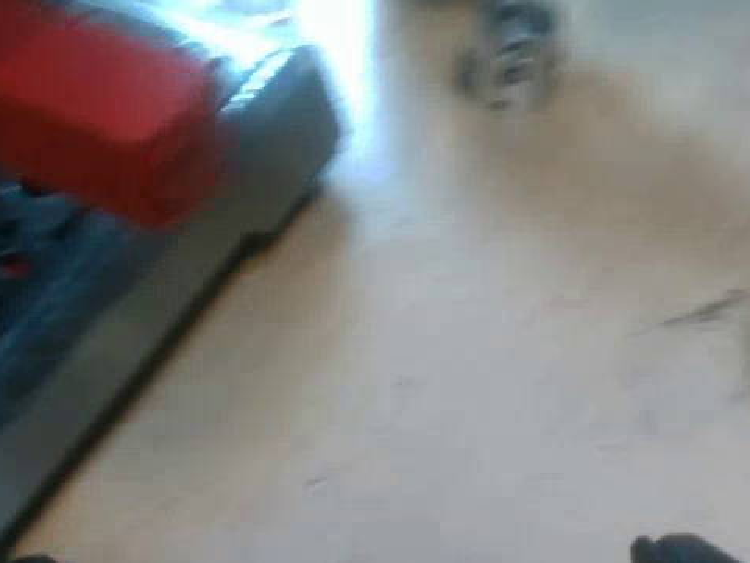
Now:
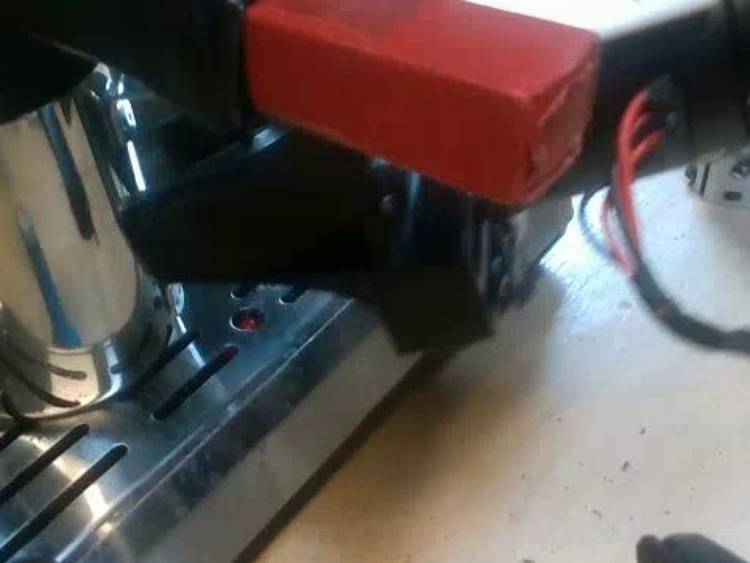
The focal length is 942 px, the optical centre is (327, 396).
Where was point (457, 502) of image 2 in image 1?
[251, 426]
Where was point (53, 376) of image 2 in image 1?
out of view
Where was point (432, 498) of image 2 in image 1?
[228, 423]
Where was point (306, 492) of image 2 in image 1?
[103, 428]
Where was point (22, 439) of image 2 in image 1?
out of view
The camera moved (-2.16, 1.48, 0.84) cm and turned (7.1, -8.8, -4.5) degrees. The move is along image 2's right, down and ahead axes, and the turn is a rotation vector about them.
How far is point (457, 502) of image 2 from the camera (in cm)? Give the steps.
Match in image 1: (251, 426)
Lens distortion: small
With the camera's turn undone = (251, 426) rotated by (-7.1, 8.8, 4.5) degrees = (389, 544)
Shift in x = 389 - 457 = -68 px
Pixels from centre = 389 - 327 = 62 px
Depth = (focal length * move right - pixels from centre * move ahead) / shift = (942 * (-2.16) - 62 * 0.84) / (-68) = (-2034.72 - 52.08) / (-68) = -2086.8 / (-68) = 30.7 cm
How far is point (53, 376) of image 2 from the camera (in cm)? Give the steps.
Match in image 1: out of view, so can't triangulate
Depth by eye: about 27.2 cm
